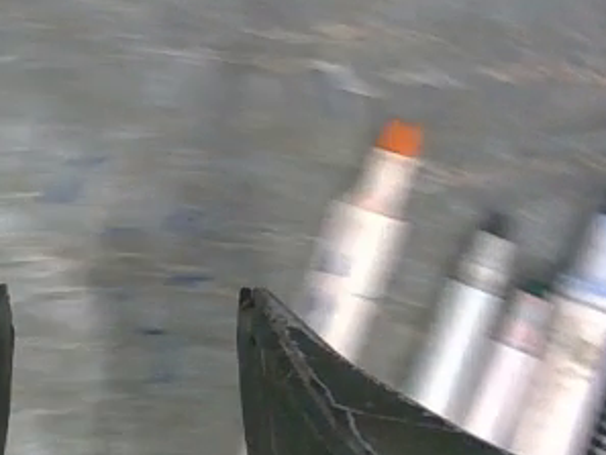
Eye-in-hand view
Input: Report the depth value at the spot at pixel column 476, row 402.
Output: roughly 20.7 cm
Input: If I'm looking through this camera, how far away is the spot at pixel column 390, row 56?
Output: roughly 19.8 cm
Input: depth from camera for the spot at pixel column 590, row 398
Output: roughly 20.5 cm
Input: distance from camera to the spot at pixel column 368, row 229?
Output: roughly 20.1 cm
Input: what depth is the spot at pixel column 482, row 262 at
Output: roughly 20.8 cm
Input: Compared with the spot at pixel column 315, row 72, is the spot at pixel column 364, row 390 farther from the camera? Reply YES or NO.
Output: NO
